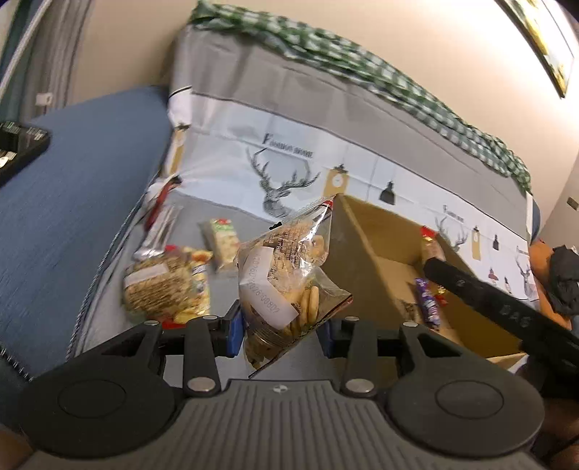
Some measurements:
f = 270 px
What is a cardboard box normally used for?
A cardboard box is normally used for storing or transporting items.
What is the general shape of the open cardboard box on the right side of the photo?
The open cardboard box is rectangular.
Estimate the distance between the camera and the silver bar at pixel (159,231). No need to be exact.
38 cm
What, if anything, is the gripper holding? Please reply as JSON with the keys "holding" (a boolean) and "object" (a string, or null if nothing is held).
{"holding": true, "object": "clear plastic packet with light brown contents"}
